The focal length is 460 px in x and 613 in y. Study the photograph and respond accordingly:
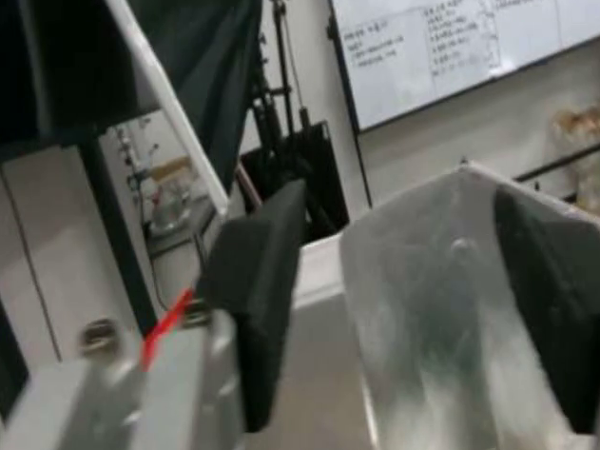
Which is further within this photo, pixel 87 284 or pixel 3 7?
pixel 87 284

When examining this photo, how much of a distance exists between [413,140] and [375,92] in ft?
1.51

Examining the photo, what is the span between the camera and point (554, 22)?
2317mm

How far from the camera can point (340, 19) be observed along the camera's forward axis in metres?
2.29

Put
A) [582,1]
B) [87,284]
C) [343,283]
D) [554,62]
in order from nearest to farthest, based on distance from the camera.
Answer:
1. [343,283]
2. [87,284]
3. [582,1]
4. [554,62]

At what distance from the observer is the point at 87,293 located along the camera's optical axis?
121.7 centimetres

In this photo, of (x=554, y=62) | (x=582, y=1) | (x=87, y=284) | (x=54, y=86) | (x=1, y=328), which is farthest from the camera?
(x=554, y=62)

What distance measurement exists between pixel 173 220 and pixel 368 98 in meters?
1.10

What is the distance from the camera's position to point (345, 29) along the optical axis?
2304 millimetres

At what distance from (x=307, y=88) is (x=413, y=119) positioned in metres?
0.64

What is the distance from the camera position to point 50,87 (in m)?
0.96

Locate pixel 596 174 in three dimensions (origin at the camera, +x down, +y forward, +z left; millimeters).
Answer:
(-234, 2673, -1861)

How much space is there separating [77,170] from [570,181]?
2700 millimetres

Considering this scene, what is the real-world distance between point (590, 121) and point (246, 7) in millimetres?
2448

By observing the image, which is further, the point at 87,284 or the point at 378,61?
the point at 378,61

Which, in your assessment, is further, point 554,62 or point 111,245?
point 554,62

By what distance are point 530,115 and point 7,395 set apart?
2.75m

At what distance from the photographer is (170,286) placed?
67.10 inches

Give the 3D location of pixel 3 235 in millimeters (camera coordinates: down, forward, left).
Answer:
(13, 995, 580)

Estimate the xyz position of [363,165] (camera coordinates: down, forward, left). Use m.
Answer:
(-0.250, 2.542, -0.358)

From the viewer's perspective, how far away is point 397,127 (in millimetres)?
2676

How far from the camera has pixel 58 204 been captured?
1.18 metres

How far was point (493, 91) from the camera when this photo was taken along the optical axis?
2.65m
